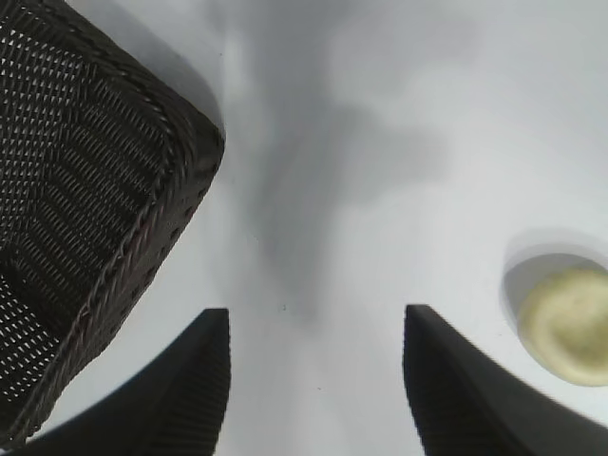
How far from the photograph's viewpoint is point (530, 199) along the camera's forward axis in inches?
11.25

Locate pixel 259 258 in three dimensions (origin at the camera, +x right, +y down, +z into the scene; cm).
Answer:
(-3.4, 3.0, 35.1)

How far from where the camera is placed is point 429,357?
99 millimetres

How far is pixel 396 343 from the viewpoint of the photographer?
318mm

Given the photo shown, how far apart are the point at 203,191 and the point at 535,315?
22.6 centimetres

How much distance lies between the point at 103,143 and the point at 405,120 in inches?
8.97

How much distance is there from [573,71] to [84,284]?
1.244ft

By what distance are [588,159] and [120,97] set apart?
0.32 meters

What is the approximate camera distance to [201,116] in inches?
13.81

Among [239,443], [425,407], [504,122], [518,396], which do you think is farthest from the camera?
[239,443]

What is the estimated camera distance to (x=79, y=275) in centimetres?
40.1

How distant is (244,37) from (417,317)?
0.29m

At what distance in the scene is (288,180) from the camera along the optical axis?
34.1 centimetres

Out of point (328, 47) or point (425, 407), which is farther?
point (328, 47)

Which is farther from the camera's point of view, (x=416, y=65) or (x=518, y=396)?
(x=416, y=65)

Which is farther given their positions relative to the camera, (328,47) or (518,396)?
(328,47)

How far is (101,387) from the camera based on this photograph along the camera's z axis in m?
0.40

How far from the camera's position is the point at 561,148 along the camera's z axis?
279mm

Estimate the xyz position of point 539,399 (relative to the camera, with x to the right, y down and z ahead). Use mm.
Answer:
(37, 29, 78)

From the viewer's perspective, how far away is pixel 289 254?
1.124 feet

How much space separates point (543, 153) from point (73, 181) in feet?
1.11

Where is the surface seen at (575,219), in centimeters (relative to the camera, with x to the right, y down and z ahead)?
(15.2, 0.1, 27.8)

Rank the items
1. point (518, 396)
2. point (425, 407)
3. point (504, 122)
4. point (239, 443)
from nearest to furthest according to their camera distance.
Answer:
point (518, 396) < point (425, 407) < point (504, 122) < point (239, 443)
